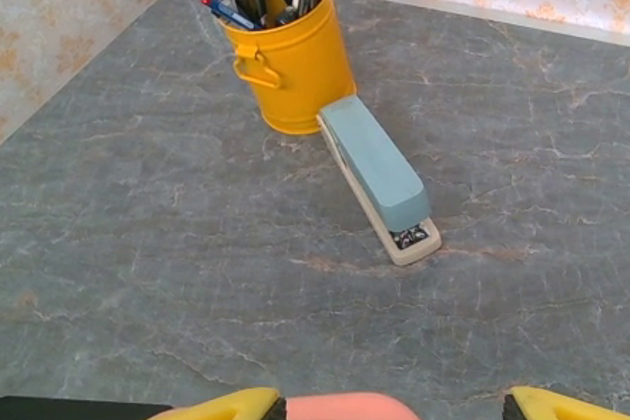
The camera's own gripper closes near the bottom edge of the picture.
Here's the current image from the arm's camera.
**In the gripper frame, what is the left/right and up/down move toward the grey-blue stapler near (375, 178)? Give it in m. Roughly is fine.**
It's 0.01 meters left and 0.08 meters down.

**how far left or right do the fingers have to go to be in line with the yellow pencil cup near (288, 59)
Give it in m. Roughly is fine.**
Around 0.08 meters left.

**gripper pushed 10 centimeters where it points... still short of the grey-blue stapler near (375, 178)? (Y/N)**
Y

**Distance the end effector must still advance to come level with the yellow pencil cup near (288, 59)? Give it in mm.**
369 millimeters from the fingertips.

